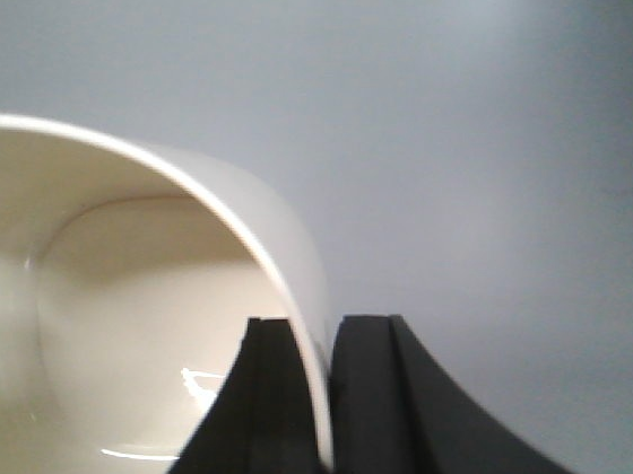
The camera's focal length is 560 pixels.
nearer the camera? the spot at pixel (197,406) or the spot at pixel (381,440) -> spot at pixel (381,440)
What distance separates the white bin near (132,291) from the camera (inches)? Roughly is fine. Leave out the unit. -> 6
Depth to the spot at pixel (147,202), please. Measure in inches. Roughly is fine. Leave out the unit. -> 6
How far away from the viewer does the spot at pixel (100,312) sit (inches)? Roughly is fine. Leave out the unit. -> 6
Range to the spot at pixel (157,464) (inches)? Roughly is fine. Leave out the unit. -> 6
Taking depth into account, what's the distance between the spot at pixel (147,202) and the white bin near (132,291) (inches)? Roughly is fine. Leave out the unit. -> 1
